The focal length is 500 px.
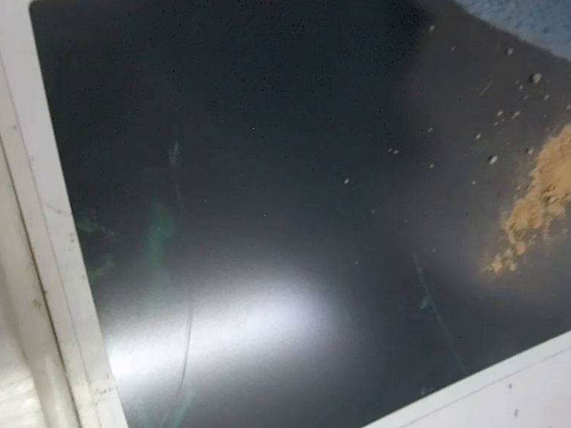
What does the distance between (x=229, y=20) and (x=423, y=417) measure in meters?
0.144

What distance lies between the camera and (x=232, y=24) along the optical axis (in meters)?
0.133

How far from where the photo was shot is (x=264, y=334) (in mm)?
155

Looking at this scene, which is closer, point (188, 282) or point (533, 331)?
point (188, 282)

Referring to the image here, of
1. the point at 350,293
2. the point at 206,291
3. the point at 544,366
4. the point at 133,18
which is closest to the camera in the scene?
the point at 133,18

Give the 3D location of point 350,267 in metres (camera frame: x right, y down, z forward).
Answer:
(0.018, 0.016, 0.167)

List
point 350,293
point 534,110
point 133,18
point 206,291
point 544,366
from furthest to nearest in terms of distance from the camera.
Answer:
point 544,366 → point 534,110 → point 350,293 → point 206,291 → point 133,18

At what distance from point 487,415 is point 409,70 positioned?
4.90 inches

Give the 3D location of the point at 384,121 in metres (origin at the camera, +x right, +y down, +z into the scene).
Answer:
(0.027, -0.026, 0.163)

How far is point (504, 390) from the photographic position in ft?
0.698

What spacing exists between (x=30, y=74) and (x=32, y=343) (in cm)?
6.5

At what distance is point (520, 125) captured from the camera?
0.630ft

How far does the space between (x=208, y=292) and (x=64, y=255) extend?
43mm

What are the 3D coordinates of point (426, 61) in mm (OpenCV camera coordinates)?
(39, -43, 167)

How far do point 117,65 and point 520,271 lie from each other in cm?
15.7

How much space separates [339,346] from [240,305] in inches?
1.53

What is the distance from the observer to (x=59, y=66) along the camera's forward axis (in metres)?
0.112

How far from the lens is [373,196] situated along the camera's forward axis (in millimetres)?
166

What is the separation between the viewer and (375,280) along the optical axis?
0.172m

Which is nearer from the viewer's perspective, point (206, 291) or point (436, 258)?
point (206, 291)

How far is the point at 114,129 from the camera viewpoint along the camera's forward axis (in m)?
0.122

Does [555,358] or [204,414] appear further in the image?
[555,358]

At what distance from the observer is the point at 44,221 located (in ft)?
0.381
